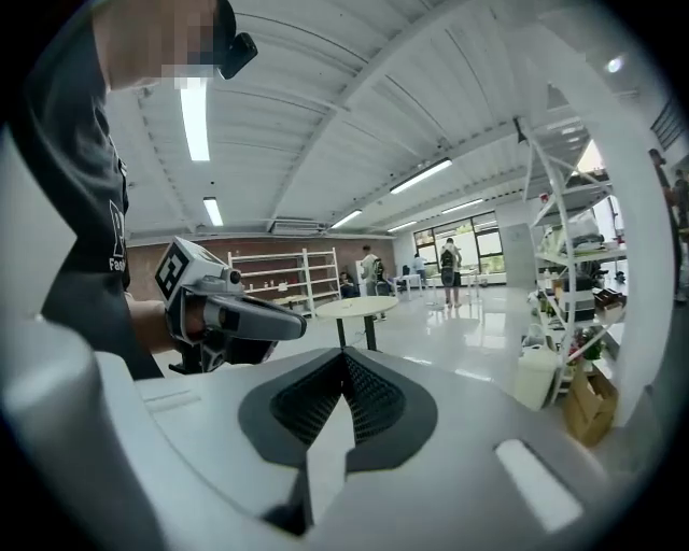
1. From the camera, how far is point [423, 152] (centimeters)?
Roughly 219.6 cm from the viewpoint.
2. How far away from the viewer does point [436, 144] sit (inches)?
Depth: 78.5 in.
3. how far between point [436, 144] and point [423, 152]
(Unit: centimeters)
About 24.9 cm.
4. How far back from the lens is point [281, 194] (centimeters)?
Depth: 287.6 cm.
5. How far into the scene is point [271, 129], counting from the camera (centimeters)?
Maybe 149.4 cm.
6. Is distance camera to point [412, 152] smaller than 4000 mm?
Yes.
